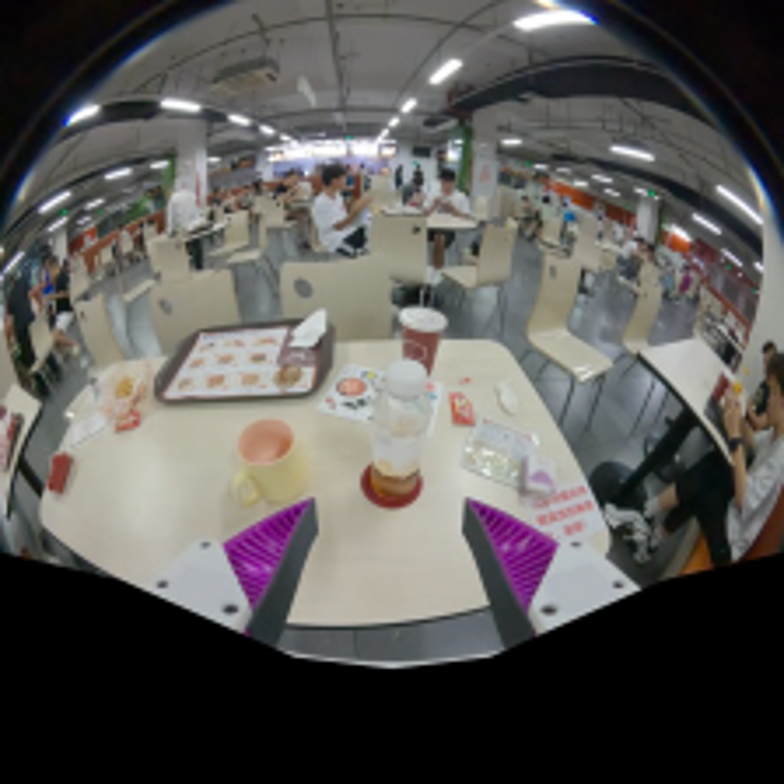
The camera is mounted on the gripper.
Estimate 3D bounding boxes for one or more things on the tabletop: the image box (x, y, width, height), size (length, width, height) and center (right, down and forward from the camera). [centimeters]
yellow mug: [231, 420, 77, 88], [11.1, 9.8, 9.0], [-17.7, 10.3, 40.0] cm

